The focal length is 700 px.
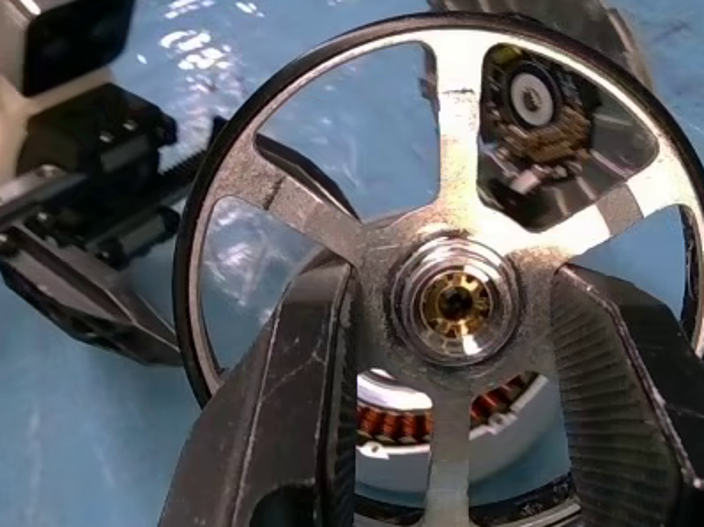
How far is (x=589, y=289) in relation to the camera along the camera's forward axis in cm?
8.3

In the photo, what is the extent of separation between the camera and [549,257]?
0.317 feet

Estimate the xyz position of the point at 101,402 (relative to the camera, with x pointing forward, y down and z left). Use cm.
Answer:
(27.3, 5.3, 9.5)

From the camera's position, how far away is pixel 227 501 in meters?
0.06

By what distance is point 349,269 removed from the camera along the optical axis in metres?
0.09

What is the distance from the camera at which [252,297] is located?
0.932 ft

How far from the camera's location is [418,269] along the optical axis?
0.10 meters

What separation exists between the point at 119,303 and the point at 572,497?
0.435ft

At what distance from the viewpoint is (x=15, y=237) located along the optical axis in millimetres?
216

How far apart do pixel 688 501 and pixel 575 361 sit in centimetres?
2.5

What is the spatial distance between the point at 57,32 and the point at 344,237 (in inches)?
6.04

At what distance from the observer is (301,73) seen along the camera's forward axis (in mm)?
96

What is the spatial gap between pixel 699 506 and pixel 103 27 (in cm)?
21.3

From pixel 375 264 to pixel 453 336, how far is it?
0.01 metres

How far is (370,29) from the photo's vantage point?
0.309 feet

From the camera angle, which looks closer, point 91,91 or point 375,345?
point 375,345

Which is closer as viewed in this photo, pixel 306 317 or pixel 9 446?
pixel 306 317

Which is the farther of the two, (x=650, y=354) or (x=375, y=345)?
(x=375, y=345)

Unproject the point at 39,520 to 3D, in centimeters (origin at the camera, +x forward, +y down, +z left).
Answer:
(24.8, 8.8, 10.6)

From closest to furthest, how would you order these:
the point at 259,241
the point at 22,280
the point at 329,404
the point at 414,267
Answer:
1. the point at 329,404
2. the point at 414,267
3. the point at 22,280
4. the point at 259,241

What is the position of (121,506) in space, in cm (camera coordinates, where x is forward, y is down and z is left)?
(24.2, 8.1, 7.7)

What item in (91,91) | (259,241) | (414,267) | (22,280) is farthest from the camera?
(259,241)

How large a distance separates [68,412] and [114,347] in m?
0.10
